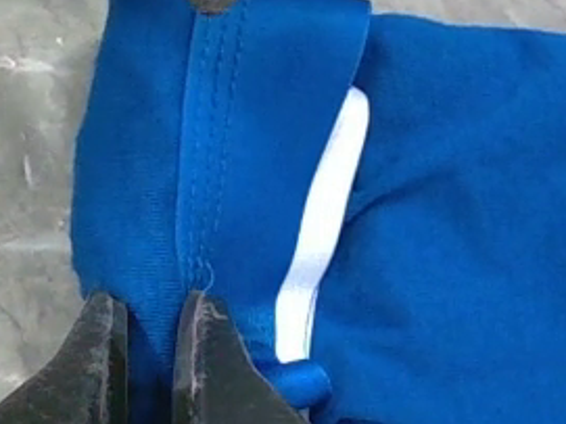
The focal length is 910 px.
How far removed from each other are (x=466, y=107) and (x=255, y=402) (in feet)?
0.299

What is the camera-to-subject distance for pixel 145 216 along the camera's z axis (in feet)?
0.448

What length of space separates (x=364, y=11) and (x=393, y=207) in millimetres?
36

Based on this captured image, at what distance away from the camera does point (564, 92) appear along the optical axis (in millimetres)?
173

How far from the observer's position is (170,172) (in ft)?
0.463

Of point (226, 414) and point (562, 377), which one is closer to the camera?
point (226, 414)

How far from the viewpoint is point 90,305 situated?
0.139 meters

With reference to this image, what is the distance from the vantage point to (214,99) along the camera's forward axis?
15.0 centimetres

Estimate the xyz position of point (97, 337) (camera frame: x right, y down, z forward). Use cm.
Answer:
(-2.6, 1.7, 12.3)

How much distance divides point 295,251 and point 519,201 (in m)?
0.044

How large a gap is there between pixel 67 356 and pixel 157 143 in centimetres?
4.1

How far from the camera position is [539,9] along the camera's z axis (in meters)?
0.206

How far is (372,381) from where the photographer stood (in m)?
0.158

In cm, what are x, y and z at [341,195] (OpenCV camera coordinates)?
(1.0, -0.3, 16.2)

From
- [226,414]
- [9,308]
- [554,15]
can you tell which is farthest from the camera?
[554,15]

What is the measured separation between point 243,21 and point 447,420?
3.02 inches

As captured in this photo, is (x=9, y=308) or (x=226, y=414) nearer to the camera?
(x=226, y=414)

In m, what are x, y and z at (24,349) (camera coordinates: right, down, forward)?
(-0.047, 0.025, 0.162)

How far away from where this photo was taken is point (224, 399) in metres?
0.099

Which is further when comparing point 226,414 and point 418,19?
point 418,19

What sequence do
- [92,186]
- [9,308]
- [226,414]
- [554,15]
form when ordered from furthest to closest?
[554,15]
[9,308]
[92,186]
[226,414]

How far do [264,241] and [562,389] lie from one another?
59mm

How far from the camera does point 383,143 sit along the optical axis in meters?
0.170
